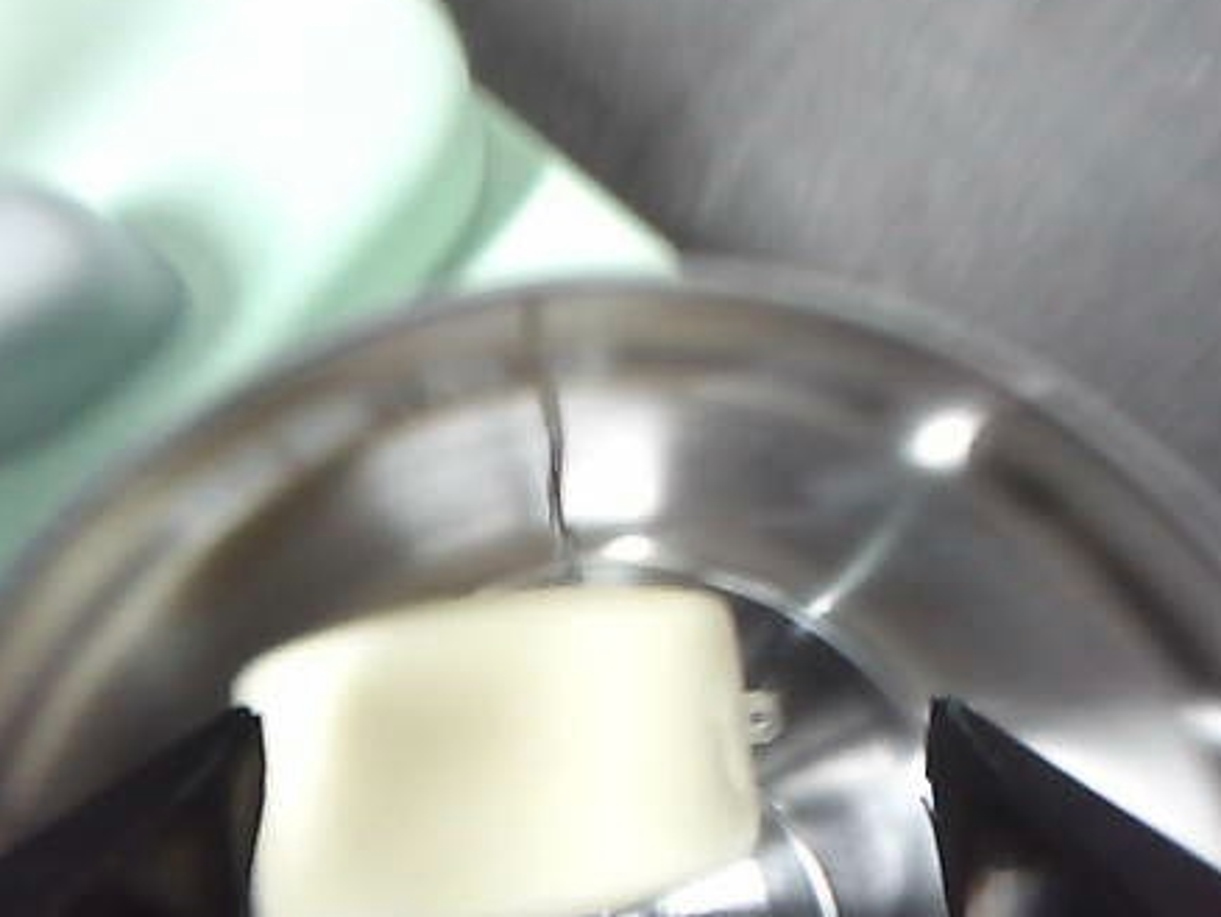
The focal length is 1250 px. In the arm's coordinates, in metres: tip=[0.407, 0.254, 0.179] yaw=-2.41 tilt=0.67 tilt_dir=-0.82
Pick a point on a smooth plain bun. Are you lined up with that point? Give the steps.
Smooth plain bun: at (503, 762)
Spot straight below the gripper: (603, 752)
Gap right in the image ≈ -0.011 m
Gap up in the image ≈ -0.001 m
Image right, in the arm's axes = (cos(yaw), sin(yaw)) = (cos(-2.41), sin(-2.41)) = (-0.744, -0.668)
Image up, in the arm's axes = (-sin(yaw), cos(yaw)) = (0.668, -0.744)
Move = gap right · image right + gap up · image up = -0.011 · (-0.744, -0.668) + (-0.001) · (0.668, -0.744) = (0.008, 0.008) m
New position = tip + move = (0.407, 0.254) + (0.008, 0.008) = (0.415, 0.262) m
Length of the move = √(0.008² + 0.008²) = 0.011 m
Lined up (within 0.02 m)? 0.011 < 0.02, so yes
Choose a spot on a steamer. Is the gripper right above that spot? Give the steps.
Steamer: at (1133, 558)
Spot straight below the gripper: (603, 752)
Gap right in the image ≈ 0.052 m
Gap up in the image ≈ 0.019 m
Image right, in the arm's axes = (cos(yaw), sin(yaw)) = (cos(-2.41), sin(-2.41)) = (-0.744, -0.668)
Image up, in the arm's axes = (-sin(yaw), cos(yaw)) = (0.668, -0.744)
Move = gap right · image right + gap up · image up = 0.052 · (-0.744, -0.668) + 0.019 · (0.668, -0.744) = (-0.026, -0.049) m
New position = tip + move = (0.407, 0.254) + (-0.026, -0.049) = (0.381, 0.205) m
Length of the move = √((-0.026)² + (-0.049)²) = 0.055 m
Lined up (within 0.02 m)? 0.055 ≥ 0.02, so no
